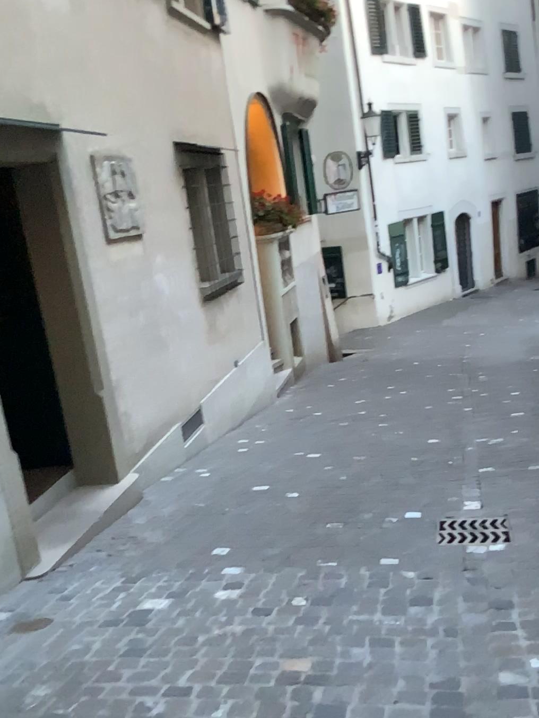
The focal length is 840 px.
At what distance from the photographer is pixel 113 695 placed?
2.83 meters

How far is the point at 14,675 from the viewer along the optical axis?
3.05 m

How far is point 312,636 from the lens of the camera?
3202mm

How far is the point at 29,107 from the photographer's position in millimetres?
4951

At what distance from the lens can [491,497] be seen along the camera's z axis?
15.9ft

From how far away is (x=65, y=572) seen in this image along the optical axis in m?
4.30

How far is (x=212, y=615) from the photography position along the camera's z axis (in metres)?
3.50

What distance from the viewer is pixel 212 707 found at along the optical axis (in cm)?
269

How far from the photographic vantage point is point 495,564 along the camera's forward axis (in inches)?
150
